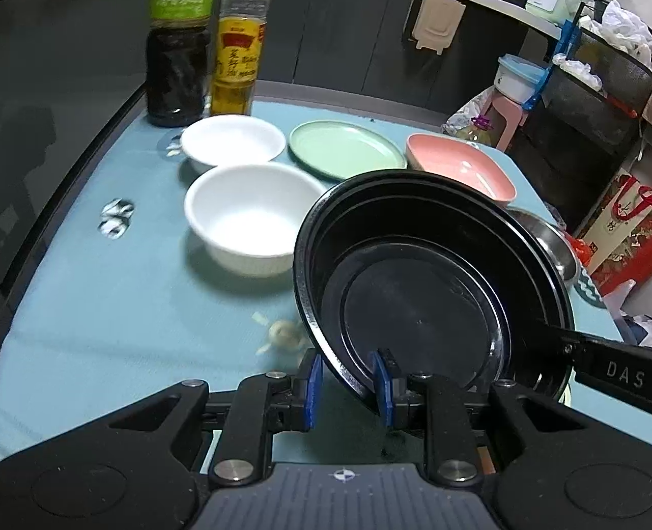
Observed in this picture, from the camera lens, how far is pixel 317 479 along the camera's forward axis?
58mm

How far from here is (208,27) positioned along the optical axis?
414 millimetres

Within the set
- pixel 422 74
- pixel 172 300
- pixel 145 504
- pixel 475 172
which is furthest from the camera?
pixel 422 74

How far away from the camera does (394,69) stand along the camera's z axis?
1.679m

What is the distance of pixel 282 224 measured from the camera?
343mm

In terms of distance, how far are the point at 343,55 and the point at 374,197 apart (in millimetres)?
1694

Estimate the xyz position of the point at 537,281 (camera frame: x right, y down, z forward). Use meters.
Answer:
(0.132, 0.010, 0.213)

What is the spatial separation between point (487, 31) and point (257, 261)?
6.121 feet

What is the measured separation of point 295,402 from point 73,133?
596 mm

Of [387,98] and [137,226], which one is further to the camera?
[387,98]

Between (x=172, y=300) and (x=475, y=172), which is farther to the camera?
(x=475, y=172)

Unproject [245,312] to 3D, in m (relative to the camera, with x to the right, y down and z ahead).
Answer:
(-0.061, 0.036, 0.282)

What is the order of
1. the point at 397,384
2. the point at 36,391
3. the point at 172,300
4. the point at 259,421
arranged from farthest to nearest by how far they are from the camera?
the point at 172,300
the point at 36,391
the point at 397,384
the point at 259,421

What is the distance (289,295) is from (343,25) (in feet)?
5.418

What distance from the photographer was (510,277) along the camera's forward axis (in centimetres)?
22.9

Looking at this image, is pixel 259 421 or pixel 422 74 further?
pixel 422 74

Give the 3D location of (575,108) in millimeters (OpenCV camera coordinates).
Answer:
(730, -468, 884)

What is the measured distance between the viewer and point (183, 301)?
0.277m

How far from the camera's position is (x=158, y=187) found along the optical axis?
36.2 cm

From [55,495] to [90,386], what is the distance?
20.6 cm

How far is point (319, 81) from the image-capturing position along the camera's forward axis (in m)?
1.723

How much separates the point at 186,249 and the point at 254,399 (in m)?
0.249

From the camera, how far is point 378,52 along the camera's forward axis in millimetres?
1612
